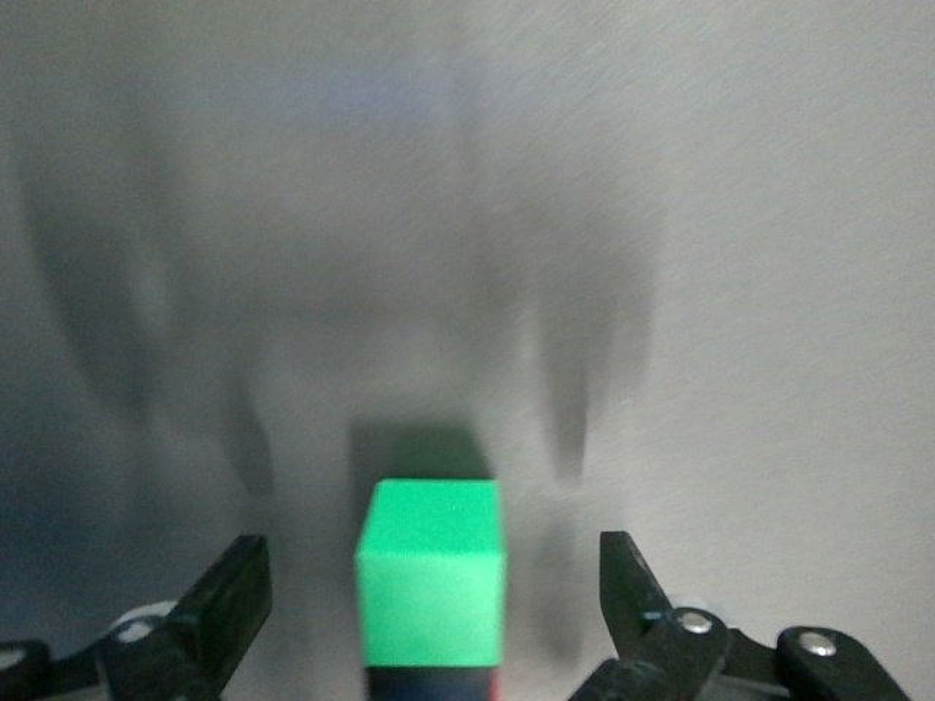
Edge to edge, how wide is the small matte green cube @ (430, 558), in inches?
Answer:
About 1.4in.
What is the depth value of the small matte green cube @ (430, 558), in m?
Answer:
About 0.134m.
